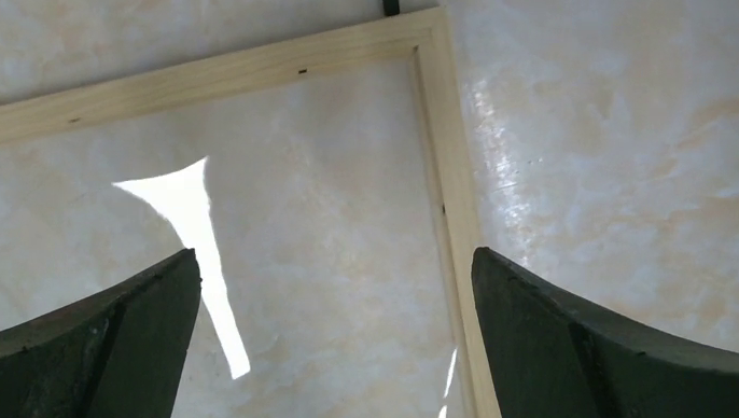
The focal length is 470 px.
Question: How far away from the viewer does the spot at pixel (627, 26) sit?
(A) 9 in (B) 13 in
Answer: (A)

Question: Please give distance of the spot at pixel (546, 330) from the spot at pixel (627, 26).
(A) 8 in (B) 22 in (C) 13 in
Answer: (A)

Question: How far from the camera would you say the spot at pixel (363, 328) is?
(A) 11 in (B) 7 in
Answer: (A)

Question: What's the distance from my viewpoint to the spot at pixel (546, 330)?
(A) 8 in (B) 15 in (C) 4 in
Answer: (C)

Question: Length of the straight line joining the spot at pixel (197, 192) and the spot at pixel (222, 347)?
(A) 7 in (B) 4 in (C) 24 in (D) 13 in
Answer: (B)

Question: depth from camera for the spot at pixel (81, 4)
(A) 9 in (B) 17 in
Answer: (A)

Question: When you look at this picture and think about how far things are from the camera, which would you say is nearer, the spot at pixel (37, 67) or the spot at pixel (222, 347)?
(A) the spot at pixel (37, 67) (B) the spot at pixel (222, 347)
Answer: (A)

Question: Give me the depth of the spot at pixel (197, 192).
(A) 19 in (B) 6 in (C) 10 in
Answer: (C)

